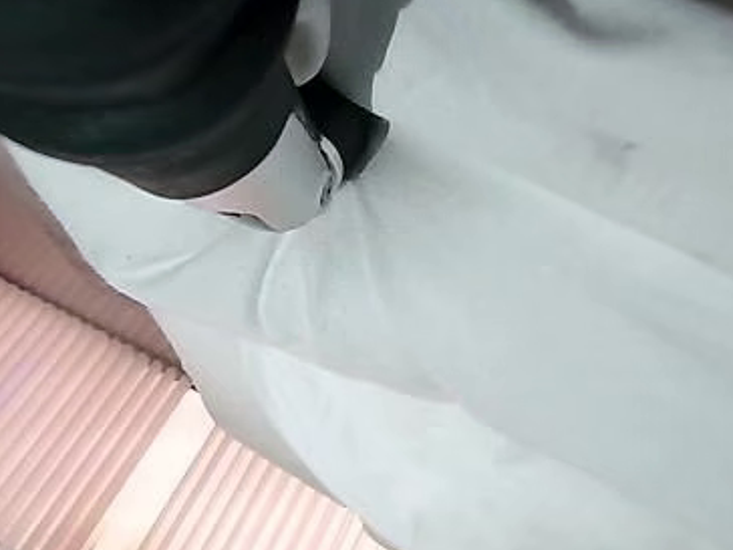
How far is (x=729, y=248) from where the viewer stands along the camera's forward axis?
12.7 centimetres

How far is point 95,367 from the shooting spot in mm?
1871

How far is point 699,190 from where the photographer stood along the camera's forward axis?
12.1 cm

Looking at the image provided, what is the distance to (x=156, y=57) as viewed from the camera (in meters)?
0.081

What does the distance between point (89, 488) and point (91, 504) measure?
0.042 meters

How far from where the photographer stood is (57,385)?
183.8 cm

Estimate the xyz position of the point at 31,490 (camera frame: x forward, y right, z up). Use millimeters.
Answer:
(1707, -900, -575)

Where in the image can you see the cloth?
(685, 323)

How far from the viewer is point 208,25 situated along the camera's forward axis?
0.083 metres

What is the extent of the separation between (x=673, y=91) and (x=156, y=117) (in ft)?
0.293

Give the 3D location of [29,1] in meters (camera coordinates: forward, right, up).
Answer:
(0.070, -0.039, 0.032)

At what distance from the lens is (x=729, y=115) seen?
114mm

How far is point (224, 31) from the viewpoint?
87 mm
